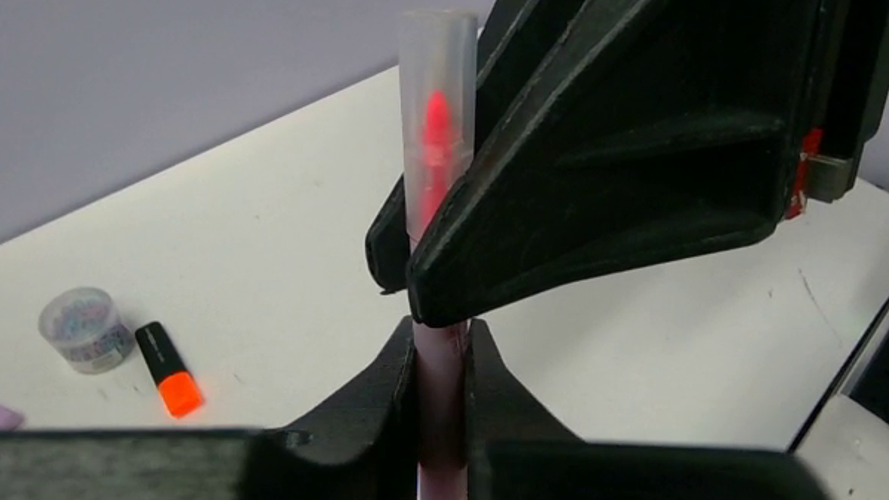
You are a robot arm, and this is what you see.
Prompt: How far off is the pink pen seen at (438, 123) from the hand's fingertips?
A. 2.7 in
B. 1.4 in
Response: A. 2.7 in

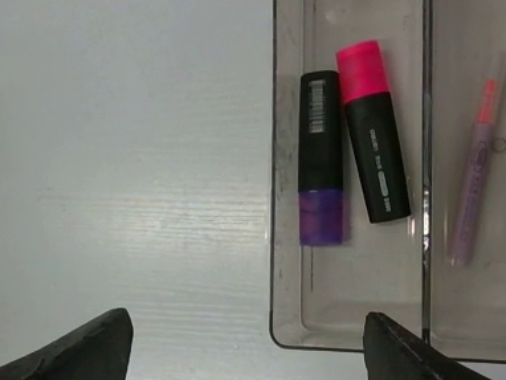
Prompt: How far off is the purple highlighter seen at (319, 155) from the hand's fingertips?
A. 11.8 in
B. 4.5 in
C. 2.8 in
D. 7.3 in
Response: D. 7.3 in

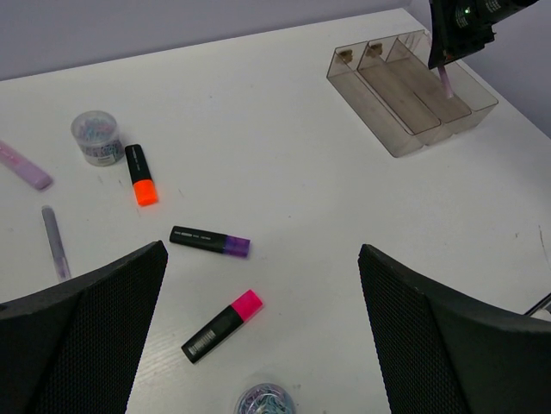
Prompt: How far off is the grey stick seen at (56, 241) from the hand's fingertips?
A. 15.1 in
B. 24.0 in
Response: A. 15.1 in

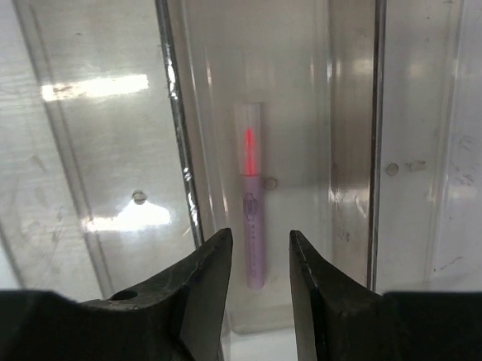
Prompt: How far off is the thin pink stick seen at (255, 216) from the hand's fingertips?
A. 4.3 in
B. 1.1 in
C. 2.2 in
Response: C. 2.2 in

